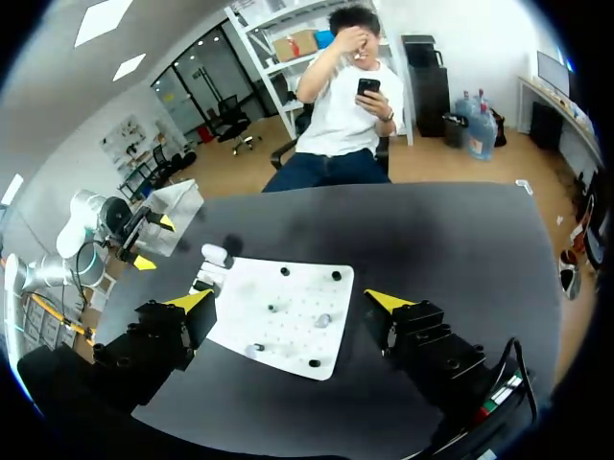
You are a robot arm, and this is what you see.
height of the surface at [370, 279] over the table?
about 0cm
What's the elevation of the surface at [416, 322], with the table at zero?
about 18cm
